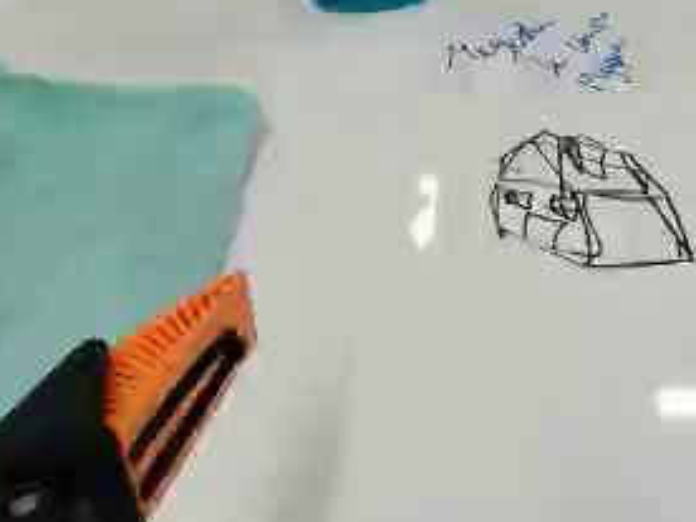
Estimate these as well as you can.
greater camera distance (the black line drawing at (591, 205), the spot at (129, 487)):
the black line drawing at (591, 205)
the spot at (139, 54) rearward offset from the spot at (614, 175):
0.157 m
range to the green towel at (34, 261):
0.324 m
